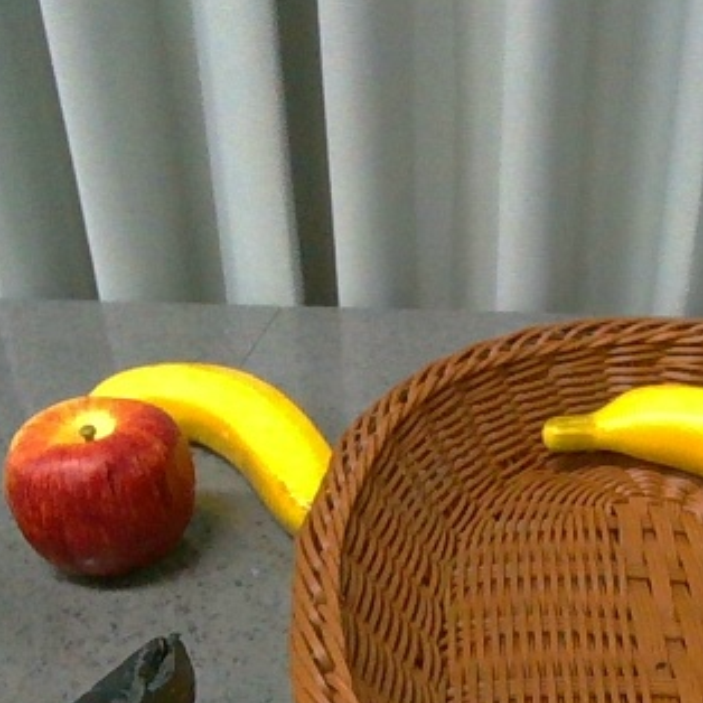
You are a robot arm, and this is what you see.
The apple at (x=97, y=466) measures 7.1 cm across.
